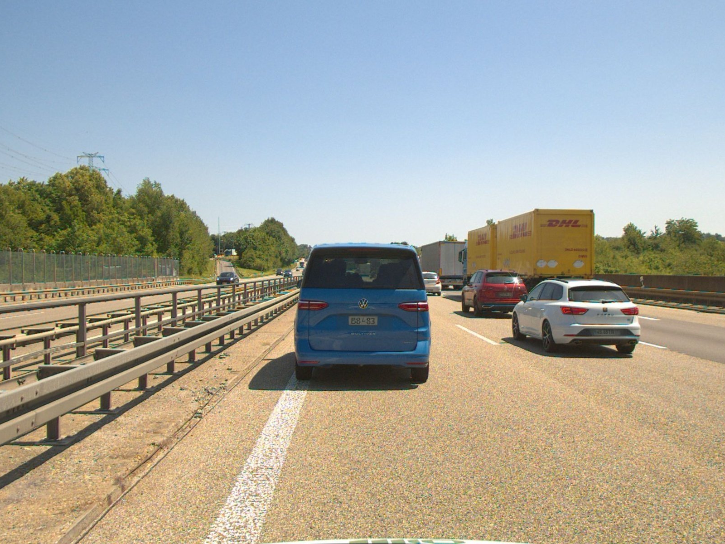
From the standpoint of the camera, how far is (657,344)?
645 inches

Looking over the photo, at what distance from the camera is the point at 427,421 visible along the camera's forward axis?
7.54 metres

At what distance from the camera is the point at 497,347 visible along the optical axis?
15.4 m

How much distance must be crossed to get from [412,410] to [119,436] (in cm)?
318

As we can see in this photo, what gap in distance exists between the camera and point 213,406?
27.0 ft

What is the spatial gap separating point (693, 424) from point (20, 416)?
6321 millimetres

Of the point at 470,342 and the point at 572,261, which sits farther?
the point at 572,261

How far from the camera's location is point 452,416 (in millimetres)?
7833

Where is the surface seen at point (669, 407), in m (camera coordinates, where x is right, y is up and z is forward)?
(3.62, -1.52, 8.59)

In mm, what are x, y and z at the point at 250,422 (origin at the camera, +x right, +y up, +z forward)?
(-1140, -1461, 7481)

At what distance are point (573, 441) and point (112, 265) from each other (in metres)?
73.3

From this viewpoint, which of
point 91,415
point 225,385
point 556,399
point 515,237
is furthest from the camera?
point 515,237

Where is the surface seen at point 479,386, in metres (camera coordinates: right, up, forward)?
(1.59, -1.48, 9.94)

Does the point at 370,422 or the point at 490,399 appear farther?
the point at 490,399

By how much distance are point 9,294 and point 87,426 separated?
155 feet

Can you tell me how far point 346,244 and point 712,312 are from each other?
24.5 metres

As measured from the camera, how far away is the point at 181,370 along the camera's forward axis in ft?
34.4

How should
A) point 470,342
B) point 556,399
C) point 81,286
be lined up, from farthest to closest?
point 81,286 > point 470,342 > point 556,399

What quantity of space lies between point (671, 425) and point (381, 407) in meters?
3.07

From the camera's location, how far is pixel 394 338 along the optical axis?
9585mm

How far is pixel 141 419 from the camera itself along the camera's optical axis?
23.8 ft

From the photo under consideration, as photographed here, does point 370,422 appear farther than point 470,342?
No

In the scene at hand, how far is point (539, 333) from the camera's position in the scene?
50.3 ft
